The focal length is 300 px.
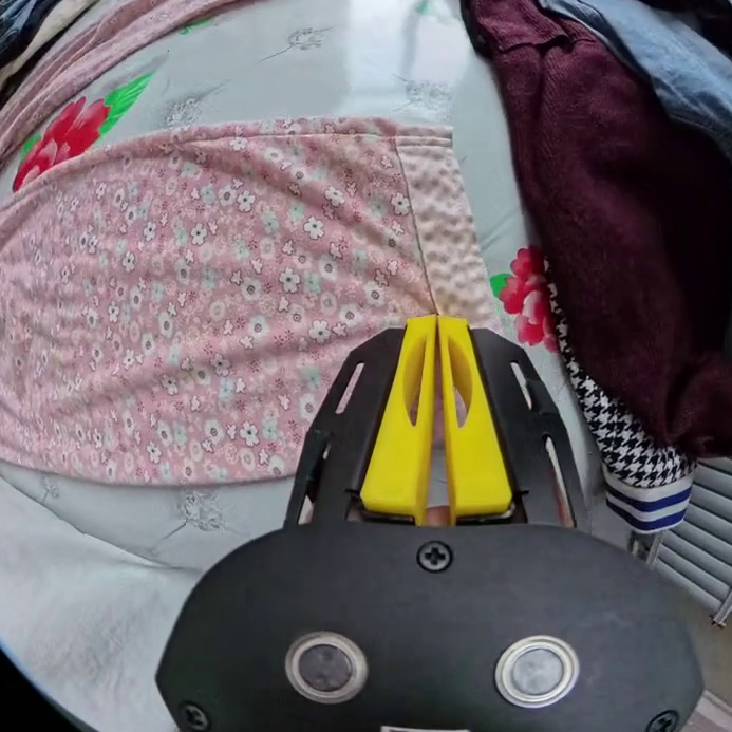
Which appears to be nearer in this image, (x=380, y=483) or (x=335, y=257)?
(x=380, y=483)

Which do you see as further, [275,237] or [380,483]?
[275,237]

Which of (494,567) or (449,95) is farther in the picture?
(449,95)

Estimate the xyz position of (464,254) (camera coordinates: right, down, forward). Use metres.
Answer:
(0.062, -0.071, 0.173)

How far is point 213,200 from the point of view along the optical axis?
0.157m

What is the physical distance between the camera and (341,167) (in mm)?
159

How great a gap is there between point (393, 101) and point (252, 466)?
0.266 metres

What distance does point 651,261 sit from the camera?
0.430 ft

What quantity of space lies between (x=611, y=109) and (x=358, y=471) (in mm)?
281

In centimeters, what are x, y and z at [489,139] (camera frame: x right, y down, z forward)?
(8.6, -16.6, 16.4)

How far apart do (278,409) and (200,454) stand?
0.210 feet

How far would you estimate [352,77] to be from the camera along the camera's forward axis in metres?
0.158

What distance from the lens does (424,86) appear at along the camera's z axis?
15.8cm

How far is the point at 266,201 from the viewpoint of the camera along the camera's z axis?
16.0cm

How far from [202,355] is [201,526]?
125 millimetres

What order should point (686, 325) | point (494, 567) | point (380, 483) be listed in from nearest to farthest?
point (494, 567), point (380, 483), point (686, 325)

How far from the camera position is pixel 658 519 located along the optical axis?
146 mm

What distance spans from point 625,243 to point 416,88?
19.3 cm

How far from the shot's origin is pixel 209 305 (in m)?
0.166

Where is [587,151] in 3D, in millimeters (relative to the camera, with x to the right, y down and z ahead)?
(152, -150, 134)

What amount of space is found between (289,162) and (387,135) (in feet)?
0.219

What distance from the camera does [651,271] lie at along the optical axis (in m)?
0.132

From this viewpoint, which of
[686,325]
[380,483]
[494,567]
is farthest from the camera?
[686,325]
